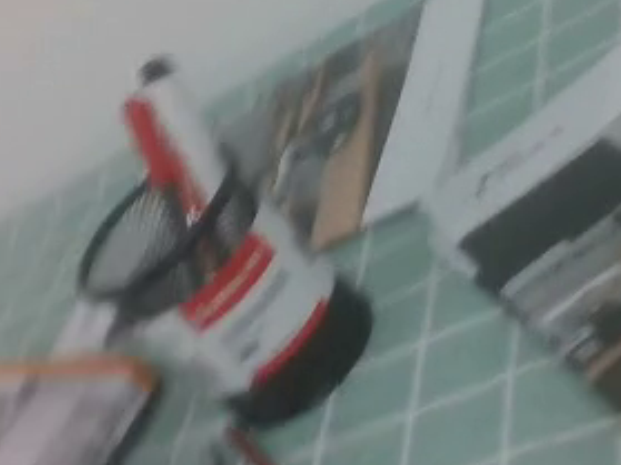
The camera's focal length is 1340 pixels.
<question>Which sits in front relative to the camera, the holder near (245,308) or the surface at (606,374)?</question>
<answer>the surface at (606,374)</answer>
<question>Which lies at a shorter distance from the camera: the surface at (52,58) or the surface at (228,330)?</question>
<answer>the surface at (228,330)</answer>
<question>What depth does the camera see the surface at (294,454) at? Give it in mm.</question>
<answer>568 millimetres</answer>
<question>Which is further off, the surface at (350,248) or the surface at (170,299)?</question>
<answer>the surface at (350,248)</answer>
